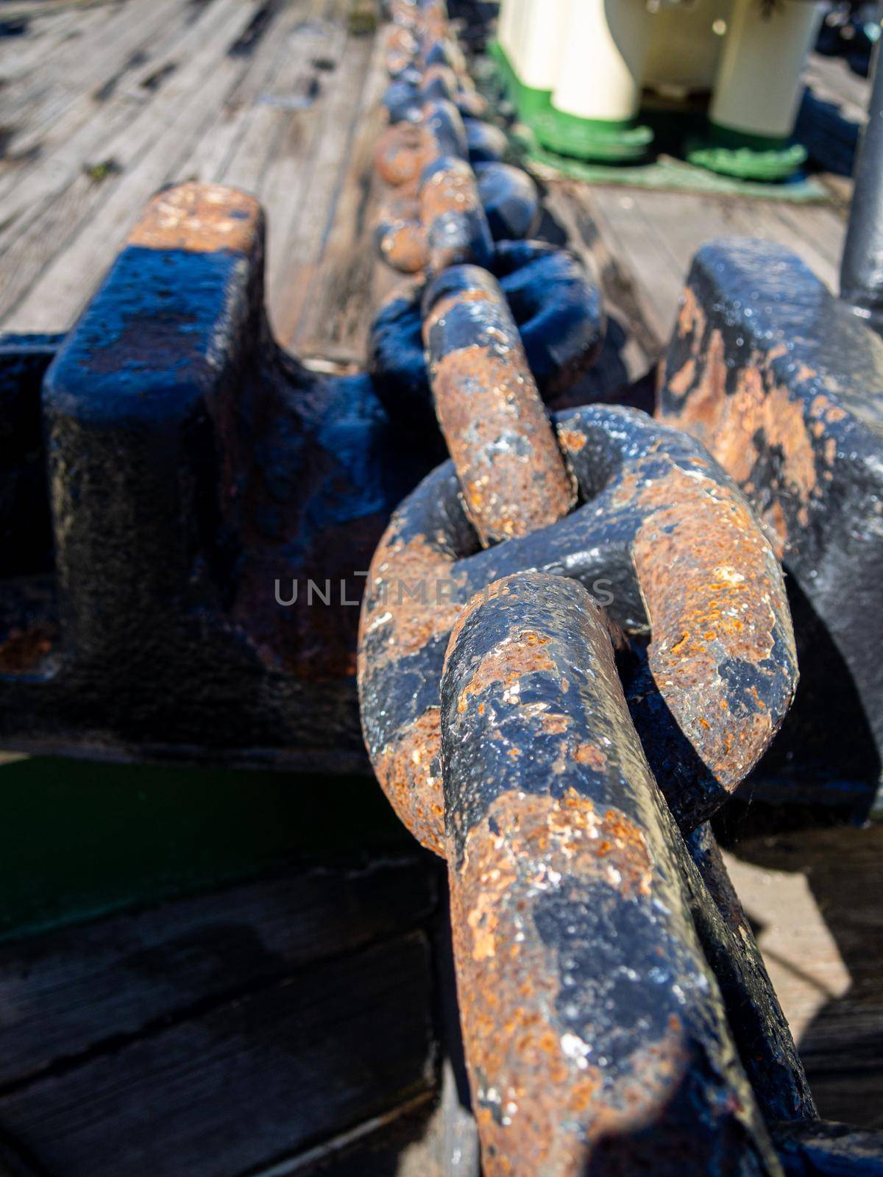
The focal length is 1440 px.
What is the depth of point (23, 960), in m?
1.558
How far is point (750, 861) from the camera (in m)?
1.573
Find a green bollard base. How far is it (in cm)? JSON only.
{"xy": [745, 154], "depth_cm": 238.6}
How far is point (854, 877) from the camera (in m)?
1.568
